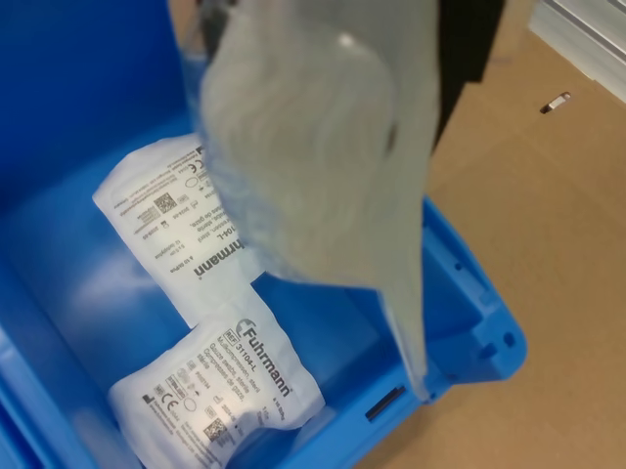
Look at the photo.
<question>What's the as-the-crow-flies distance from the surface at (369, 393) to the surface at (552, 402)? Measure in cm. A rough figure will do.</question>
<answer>I get 12cm.</answer>
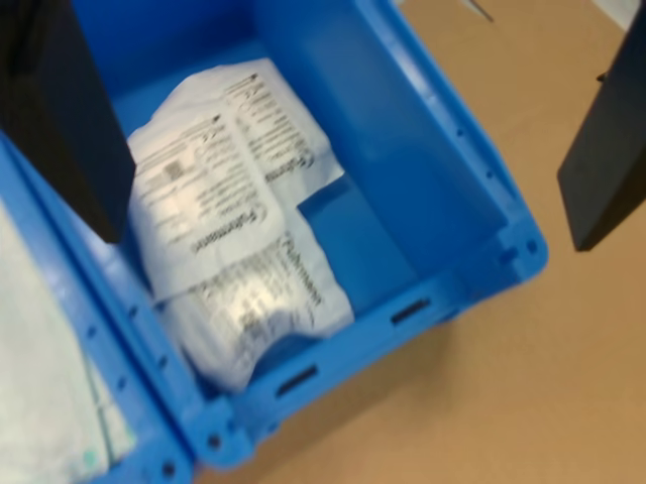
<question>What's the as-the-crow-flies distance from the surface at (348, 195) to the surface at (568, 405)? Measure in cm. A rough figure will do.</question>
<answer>I get 16cm.</answer>
